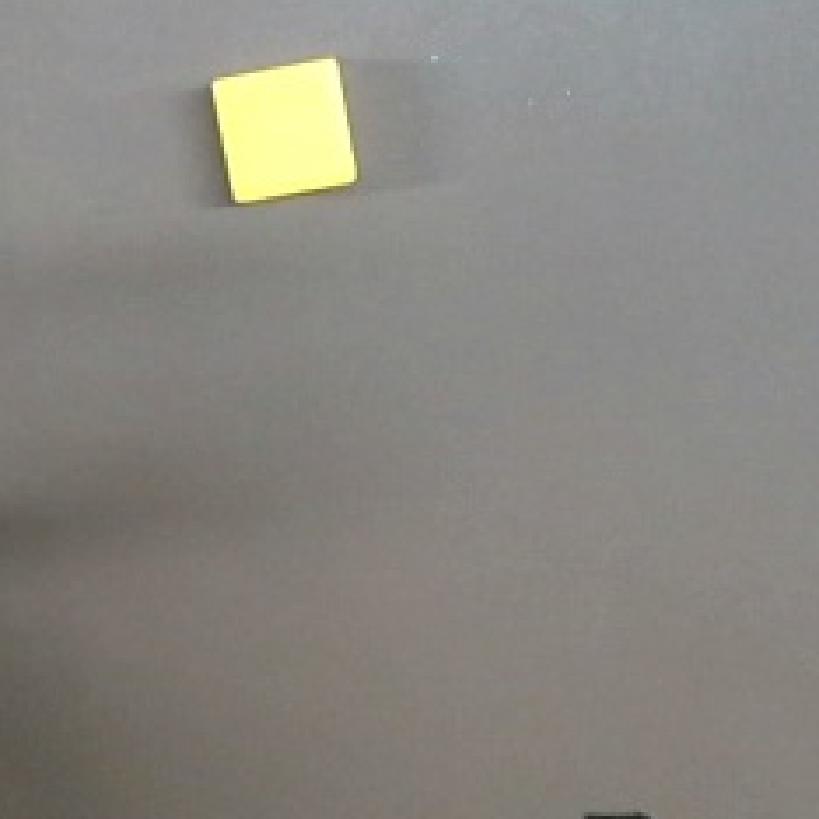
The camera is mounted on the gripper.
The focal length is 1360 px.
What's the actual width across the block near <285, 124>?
approximately 5.1 cm

